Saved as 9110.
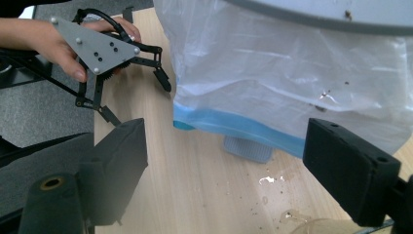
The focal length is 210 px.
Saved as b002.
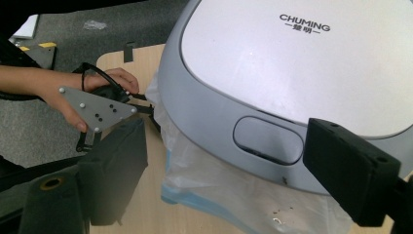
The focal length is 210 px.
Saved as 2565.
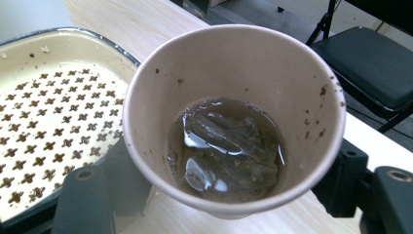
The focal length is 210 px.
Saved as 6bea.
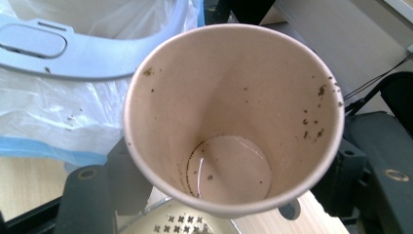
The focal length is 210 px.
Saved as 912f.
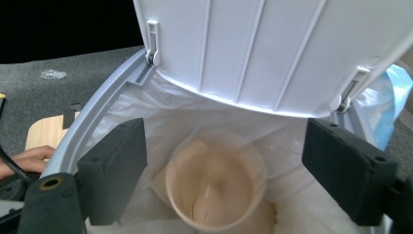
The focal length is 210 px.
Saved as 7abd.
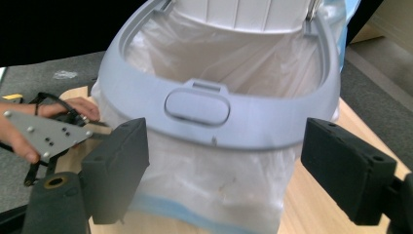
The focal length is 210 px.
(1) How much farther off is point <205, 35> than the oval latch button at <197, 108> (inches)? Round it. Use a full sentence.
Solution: The front-to-back separation from the oval latch button at <197, 108> back to point <205, 35> is 5in.
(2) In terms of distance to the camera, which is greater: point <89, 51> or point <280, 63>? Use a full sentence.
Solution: Of point <89, 51> and point <280, 63>, the one farther from the camera is point <89, 51>.
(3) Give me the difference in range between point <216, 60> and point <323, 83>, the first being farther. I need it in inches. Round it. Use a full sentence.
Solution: The depth of point <216, 60> exceeds that of point <323, 83> by 6in.
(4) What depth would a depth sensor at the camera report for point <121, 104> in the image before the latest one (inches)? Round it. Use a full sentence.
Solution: In camera coordinates, point <121, 104> in the image before the latest one has a depth of 6in.
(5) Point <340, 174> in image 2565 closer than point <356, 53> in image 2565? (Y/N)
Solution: Y
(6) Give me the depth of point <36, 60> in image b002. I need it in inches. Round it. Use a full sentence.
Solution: Point <36, 60> in image b002 appears at a camera distance of 51in.
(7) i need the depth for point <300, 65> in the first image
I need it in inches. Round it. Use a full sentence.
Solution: The range from the camera to point <300, 65> in the first image is 4in.
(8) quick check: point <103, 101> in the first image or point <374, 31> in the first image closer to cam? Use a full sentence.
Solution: Between point <103, 101> in the first image and point <374, 31> in the first image, the lens is nearest to point <374, 31> in the first image.
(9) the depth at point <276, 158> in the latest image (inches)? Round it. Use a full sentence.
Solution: The estimated depth of point <276, 158> in the latest image from the camera is 5in.
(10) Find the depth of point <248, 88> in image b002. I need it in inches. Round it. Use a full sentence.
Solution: The z-distance from the camera to point <248, 88> in image b002 is 5in.
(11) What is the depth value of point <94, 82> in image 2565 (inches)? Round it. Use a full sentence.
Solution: In camera coordinates, point <94, 82> in image 2565 has a depth of 7in.
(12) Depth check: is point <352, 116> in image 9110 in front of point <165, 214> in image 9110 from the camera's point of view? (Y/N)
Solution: Y
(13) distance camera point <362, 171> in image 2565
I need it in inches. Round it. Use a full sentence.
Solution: The estimated depth of point <362, 171> in image 2565 from the camera is 3in.
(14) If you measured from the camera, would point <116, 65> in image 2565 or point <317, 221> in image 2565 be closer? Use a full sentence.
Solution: Between point <116, 65> in image 2565 and point <317, 221> in image 2565, the lens is nearest to point <116, 65> in image 2565.
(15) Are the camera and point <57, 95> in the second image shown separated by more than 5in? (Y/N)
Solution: Y
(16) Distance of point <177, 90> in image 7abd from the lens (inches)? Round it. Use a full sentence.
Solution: From where the picture was taken, point <177, 90> in image 7abd is about 6in away.
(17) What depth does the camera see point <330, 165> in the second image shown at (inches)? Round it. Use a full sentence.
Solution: Seen from the camera, point <330, 165> in the second image shown lies at a depth of 3in.
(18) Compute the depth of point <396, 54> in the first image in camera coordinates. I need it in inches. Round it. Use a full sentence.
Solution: The camera is separated from point <396, 54> in the first image by 4in.
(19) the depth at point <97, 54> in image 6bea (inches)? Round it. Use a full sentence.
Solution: Point <97, 54> in image 6bea has a depth from the camera of 6in.
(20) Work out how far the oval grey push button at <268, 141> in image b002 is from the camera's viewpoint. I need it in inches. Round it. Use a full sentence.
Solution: The depth of the oval grey push button at <268, 141> in image b002 is 5in.
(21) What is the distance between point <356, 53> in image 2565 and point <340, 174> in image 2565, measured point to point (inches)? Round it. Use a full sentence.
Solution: Point <356, 53> in image 2565 and point <340, 174> in image 2565 are 38in apart.
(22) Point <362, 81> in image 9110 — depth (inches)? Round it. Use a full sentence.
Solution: The photo places point <362, 81> in image 9110 at a depth of 4in.
